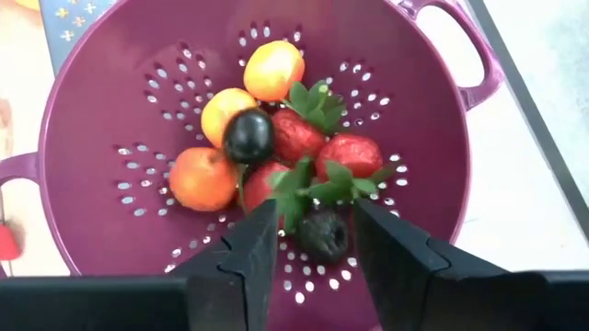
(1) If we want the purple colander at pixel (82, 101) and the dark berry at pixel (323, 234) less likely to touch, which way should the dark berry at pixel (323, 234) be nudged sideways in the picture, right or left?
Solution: Right.
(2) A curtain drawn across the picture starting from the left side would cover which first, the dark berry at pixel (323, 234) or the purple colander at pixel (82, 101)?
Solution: The purple colander.
